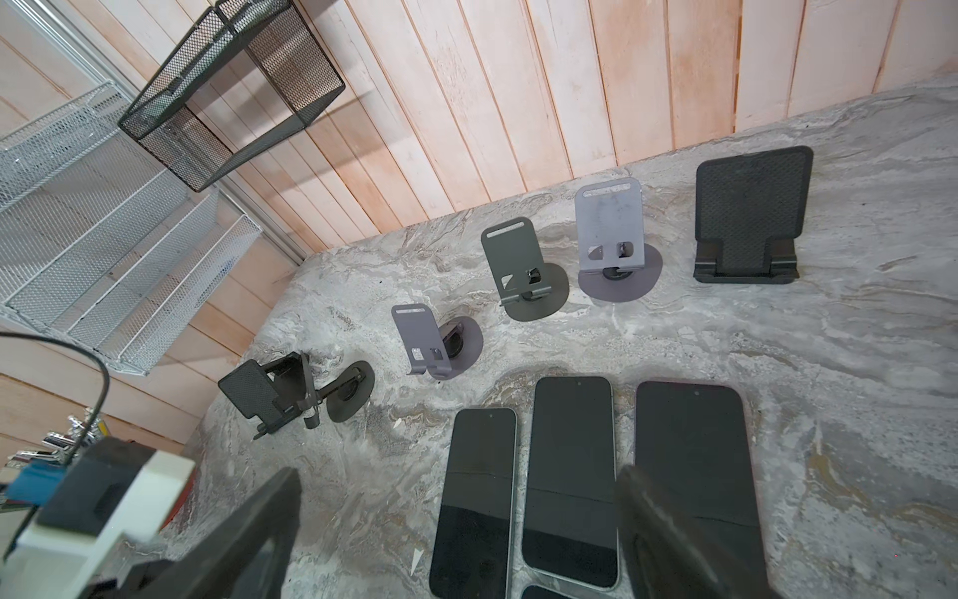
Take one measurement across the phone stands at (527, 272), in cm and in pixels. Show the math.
True size ~ 12.0 cm
Edge pixels: (510, 219), (543, 317)
Size in pixels = sqrt((543 - 510)**2 + (317 - 219)**2) = 103 px
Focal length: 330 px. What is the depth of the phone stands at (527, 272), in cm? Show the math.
Distance from the camera = focal length * true size / size in pixels = 330 * 12.0 / 103 = 38.4 cm
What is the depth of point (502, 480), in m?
0.305
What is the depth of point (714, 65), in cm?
39.1
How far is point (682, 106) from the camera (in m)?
0.430
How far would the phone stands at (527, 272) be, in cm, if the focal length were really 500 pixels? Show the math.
Distance from the camera = focal length * true size / size in pixels = 500 * 12.0 / 103 = 58.3 cm
